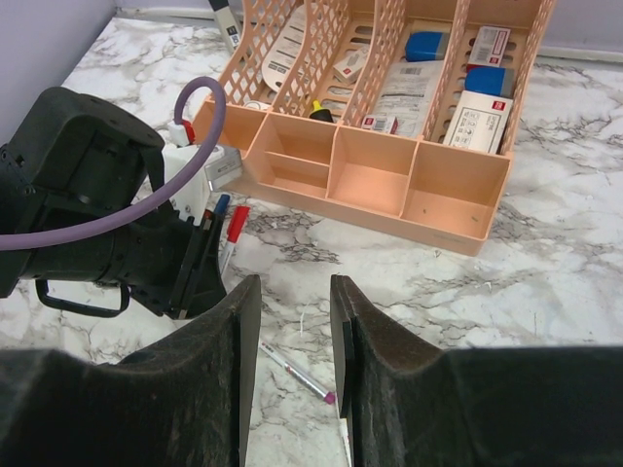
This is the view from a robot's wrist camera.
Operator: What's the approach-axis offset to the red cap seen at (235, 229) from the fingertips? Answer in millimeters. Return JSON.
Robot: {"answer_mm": 187}
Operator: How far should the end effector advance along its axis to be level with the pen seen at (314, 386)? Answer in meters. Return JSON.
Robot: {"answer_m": 0.039}
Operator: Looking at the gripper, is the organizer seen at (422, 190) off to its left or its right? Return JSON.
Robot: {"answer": "right"}
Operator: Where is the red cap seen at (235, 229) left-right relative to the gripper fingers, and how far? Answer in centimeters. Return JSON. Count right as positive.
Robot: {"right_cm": -7.4}
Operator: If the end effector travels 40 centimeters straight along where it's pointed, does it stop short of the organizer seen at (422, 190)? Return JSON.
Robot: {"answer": false}
